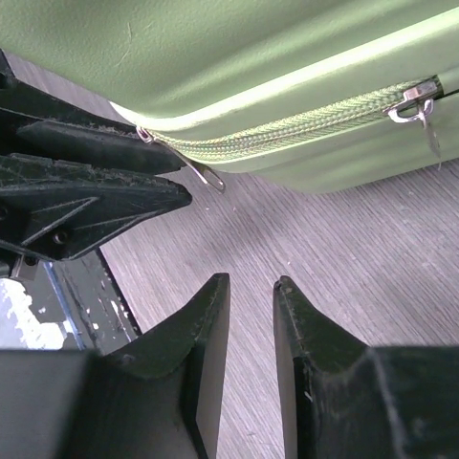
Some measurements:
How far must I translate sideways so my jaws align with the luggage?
4 mm right
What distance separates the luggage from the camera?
106 mm
